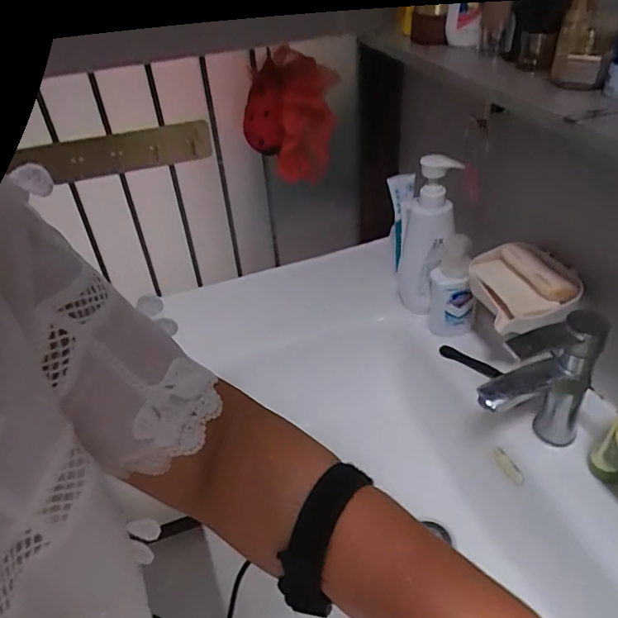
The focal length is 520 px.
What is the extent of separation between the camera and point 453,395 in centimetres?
73.6

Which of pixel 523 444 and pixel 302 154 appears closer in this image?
pixel 523 444

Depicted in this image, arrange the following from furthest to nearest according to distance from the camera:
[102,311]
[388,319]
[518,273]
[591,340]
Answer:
[388,319] > [518,273] > [591,340] > [102,311]

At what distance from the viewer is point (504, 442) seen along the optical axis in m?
0.658

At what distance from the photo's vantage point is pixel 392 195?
0.769m

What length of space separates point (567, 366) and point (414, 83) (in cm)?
39.8

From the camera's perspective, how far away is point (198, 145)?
2.632 ft

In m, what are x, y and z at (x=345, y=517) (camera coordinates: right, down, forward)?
(0.021, 0.118, 0.294)

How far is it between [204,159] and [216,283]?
0.727 feet

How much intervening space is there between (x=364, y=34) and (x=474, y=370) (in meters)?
0.479

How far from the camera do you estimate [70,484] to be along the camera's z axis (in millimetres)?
233

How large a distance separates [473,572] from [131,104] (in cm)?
71.9

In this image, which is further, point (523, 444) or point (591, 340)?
point (523, 444)

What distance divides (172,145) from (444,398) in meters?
0.555

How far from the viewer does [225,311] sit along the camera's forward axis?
3.001ft

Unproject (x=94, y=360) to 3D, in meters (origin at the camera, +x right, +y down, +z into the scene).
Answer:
(-0.106, 0.026, 0.258)

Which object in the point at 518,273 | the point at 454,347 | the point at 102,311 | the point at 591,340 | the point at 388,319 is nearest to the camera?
the point at 102,311

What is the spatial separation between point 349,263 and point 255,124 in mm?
286

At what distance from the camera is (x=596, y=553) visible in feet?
1.832

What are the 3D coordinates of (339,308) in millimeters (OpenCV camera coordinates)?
(51, -1, 883)

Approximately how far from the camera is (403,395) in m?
0.792

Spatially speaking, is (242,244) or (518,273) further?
(242,244)

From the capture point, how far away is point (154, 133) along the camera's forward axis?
30.71 inches
